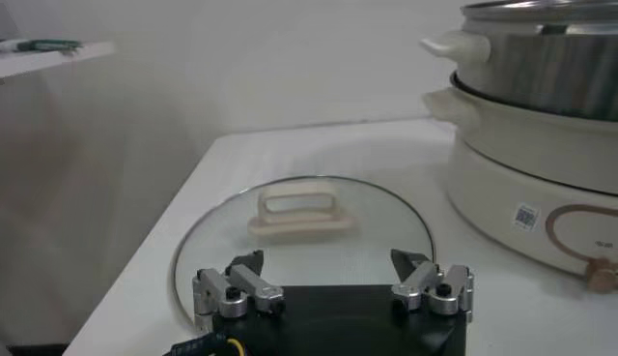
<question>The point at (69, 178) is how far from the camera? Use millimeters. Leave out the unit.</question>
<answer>744</answer>
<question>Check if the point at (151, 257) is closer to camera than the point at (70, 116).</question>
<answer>yes</answer>
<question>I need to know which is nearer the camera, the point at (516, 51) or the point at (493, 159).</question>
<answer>point at (516, 51)</answer>
